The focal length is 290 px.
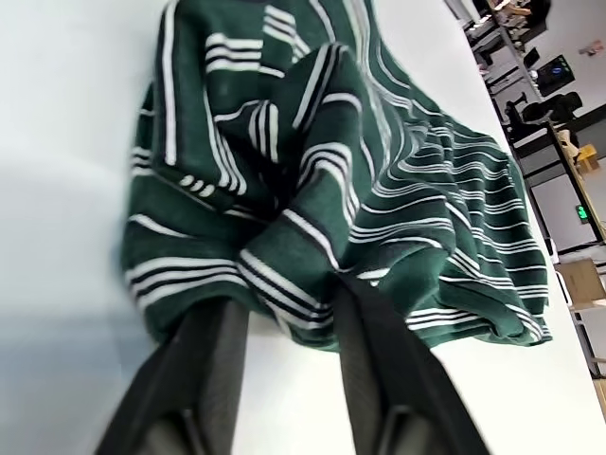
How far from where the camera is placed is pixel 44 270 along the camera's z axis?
0.084 m

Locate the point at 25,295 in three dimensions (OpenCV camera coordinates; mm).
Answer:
(-78, 14, 80)

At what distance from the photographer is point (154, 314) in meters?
0.085

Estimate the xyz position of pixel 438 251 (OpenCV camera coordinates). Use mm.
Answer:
(63, 3, 132)

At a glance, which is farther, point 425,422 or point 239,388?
point 239,388

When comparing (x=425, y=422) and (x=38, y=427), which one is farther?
(x=38, y=427)

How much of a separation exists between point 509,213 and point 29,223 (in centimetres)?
34.7

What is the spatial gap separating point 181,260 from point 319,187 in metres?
0.049

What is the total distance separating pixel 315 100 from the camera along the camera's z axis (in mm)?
105

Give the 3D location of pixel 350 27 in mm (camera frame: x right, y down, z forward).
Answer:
(37, -160, 211)

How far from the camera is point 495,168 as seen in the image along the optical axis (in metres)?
0.296

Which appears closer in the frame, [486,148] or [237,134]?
[237,134]

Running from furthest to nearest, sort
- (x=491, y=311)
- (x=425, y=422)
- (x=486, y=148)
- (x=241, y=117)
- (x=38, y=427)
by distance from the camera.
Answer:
(x=486, y=148) → (x=491, y=311) → (x=241, y=117) → (x=38, y=427) → (x=425, y=422)

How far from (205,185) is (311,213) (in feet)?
0.132

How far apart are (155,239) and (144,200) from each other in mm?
15

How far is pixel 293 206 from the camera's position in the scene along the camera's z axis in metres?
0.092

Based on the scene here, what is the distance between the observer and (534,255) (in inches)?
10.42

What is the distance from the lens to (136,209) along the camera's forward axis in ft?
0.312

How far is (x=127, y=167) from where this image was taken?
100mm

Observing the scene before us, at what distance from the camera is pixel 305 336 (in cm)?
9.6

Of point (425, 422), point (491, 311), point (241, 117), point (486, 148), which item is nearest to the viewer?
point (425, 422)

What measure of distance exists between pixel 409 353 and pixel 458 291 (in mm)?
124
